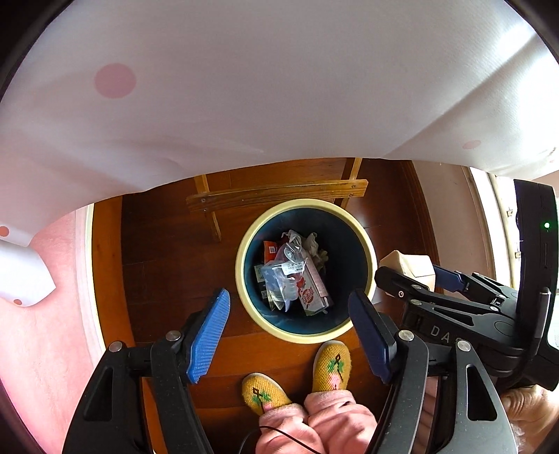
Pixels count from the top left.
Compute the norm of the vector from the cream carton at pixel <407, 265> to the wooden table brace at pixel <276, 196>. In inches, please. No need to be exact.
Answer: 13 inches.
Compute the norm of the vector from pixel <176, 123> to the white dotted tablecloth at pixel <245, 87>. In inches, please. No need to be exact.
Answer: 1 inch.
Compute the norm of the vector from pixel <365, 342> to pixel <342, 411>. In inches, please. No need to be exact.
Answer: 18 inches.
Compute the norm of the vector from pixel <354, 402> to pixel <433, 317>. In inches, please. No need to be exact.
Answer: 19 inches.
